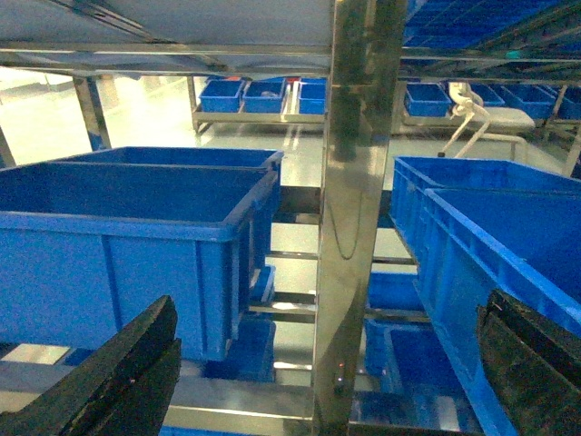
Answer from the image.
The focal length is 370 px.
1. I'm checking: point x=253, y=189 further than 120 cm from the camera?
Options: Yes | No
No
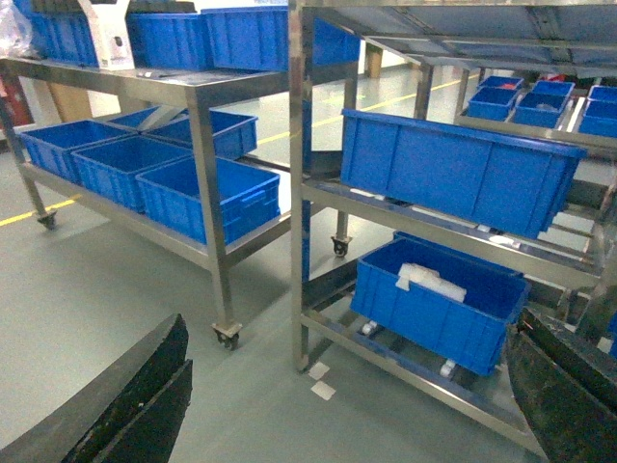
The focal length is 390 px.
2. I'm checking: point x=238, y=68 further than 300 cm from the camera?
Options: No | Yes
No
